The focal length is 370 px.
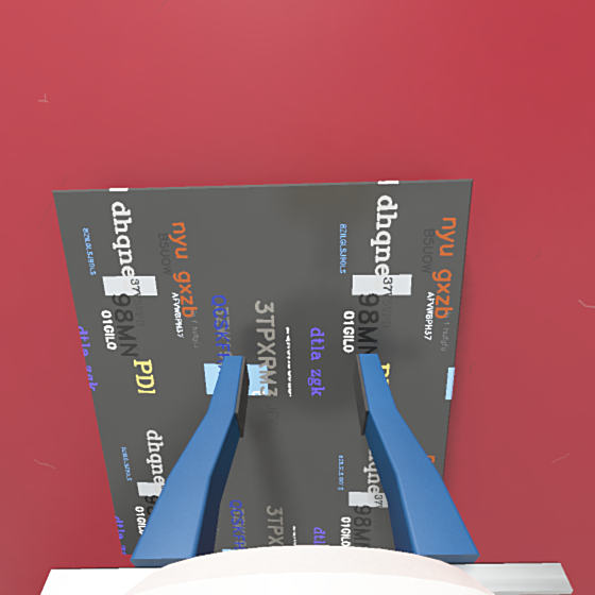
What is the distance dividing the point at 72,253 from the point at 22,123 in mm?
62

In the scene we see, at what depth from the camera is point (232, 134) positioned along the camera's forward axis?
148 millimetres

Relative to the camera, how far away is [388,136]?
14.3cm

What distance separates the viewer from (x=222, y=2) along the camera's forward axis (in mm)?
136

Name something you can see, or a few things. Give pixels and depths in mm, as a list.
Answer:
- box (292, 327): 144 mm

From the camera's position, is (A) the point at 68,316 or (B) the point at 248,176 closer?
(B) the point at 248,176

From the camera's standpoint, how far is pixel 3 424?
0.196 meters

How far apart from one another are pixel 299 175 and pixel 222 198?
0.035 m

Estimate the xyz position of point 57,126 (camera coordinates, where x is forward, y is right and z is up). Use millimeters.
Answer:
(153, -100, 71)

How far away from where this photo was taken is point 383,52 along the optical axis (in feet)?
0.446

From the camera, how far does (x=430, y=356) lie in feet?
0.468

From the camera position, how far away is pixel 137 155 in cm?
15.3

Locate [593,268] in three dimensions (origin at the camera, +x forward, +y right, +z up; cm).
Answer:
(15.0, 12.1, 1.2)

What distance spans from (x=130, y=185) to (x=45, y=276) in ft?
0.203

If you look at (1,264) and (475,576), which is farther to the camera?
(1,264)

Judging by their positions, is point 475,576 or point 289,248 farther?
point 289,248

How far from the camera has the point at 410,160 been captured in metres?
0.145
